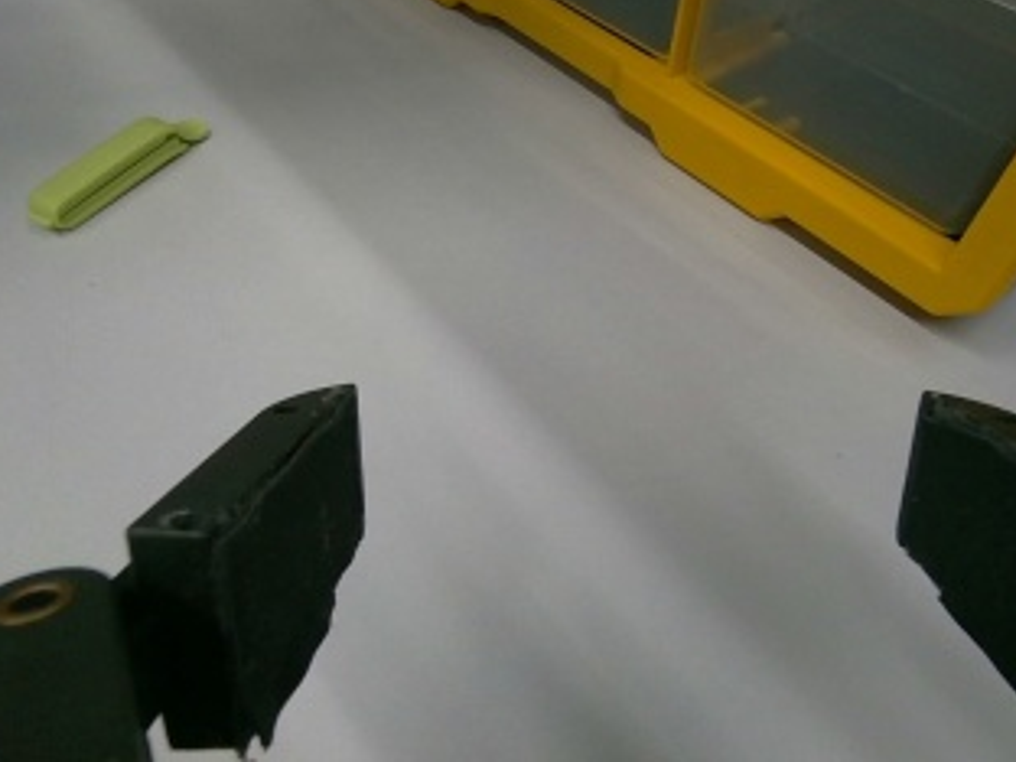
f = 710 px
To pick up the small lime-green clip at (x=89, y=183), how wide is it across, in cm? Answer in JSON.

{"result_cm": 1.7}

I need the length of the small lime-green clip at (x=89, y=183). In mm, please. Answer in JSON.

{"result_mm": 57}

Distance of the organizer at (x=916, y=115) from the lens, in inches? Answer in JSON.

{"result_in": 8.0}

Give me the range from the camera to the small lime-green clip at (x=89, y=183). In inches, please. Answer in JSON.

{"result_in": 9.0}

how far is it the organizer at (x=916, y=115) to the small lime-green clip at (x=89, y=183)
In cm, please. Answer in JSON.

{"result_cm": 25.8}

